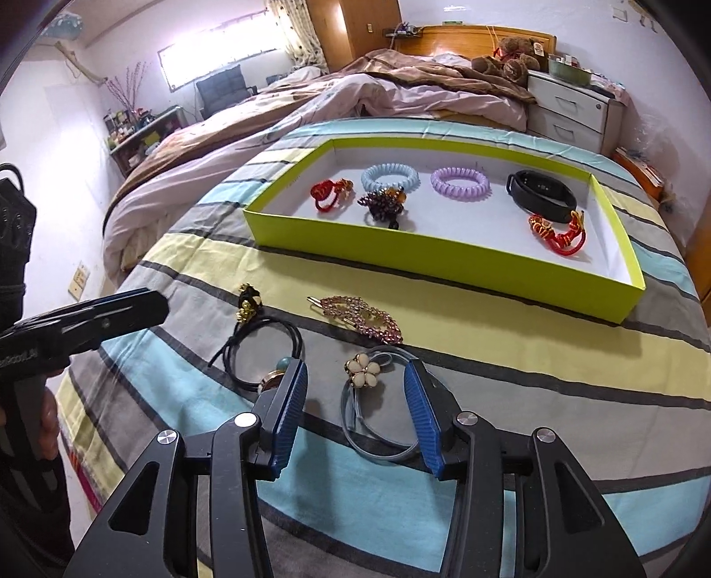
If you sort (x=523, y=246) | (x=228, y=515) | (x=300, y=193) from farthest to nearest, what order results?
(x=300, y=193) → (x=523, y=246) → (x=228, y=515)

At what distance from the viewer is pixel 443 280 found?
158 millimetres

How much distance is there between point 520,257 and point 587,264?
0.287 ft

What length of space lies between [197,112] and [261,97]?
1104 millimetres

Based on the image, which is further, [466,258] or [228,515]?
[466,258]

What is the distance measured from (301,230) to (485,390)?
14.4 centimetres

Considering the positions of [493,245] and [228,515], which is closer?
[228,515]

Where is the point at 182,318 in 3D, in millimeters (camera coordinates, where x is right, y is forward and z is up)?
(-128, 177, -15)

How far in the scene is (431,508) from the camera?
3.34 inches

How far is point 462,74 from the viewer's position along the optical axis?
0.896 metres

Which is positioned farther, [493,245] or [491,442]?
[493,245]

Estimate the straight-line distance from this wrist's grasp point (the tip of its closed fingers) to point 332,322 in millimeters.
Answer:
36

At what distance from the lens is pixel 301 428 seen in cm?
11.8

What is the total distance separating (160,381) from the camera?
0.472 ft

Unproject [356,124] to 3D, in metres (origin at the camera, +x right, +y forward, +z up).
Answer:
(0.004, 0.368, 0.274)

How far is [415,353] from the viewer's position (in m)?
0.134

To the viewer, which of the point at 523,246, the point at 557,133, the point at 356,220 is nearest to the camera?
the point at 523,246

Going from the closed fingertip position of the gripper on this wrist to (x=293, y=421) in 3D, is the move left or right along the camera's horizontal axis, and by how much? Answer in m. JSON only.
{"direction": "left", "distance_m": 0.022}

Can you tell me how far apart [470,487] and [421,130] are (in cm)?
39.2

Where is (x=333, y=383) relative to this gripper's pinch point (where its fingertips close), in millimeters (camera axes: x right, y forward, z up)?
(-11, 2, -5)

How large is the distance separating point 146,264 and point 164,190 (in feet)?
1.464

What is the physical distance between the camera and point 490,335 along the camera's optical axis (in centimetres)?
13.1

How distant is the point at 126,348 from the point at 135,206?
1.870 ft

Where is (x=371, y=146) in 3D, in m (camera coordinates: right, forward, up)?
(0.019, 0.253, 0.158)

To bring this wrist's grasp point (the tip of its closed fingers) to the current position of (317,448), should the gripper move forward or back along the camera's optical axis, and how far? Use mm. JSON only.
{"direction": "back", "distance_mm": 18}

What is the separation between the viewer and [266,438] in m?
0.071

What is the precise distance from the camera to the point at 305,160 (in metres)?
0.240
